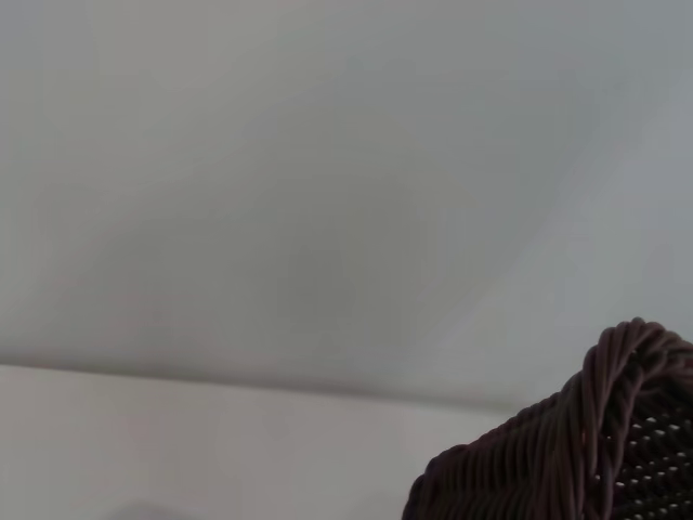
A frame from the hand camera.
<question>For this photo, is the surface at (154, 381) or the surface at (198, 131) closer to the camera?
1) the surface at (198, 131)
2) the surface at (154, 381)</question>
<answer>1) the surface at (198, 131)</answer>
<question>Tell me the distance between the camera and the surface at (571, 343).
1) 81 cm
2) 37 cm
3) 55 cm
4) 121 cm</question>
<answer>3) 55 cm</answer>
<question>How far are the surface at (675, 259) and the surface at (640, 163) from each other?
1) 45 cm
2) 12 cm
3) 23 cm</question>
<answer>2) 12 cm</answer>
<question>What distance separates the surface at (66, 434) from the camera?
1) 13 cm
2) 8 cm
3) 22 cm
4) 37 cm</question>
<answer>4) 37 cm</answer>
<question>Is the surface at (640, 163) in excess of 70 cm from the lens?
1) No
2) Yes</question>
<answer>1) No</answer>
